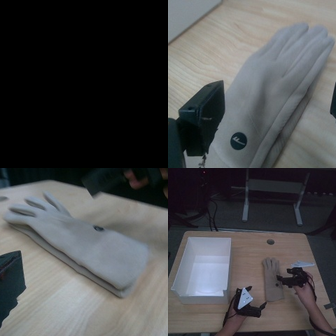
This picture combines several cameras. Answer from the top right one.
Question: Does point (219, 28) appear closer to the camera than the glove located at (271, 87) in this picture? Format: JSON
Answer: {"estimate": false}

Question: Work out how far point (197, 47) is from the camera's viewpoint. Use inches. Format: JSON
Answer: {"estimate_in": 10.4}

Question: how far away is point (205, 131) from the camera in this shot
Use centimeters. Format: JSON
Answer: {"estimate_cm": 7.4}

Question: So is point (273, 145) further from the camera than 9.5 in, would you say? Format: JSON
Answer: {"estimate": false}

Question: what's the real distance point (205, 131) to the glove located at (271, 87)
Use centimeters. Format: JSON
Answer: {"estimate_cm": 10.8}

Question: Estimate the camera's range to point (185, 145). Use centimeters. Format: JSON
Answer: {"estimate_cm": 7.1}

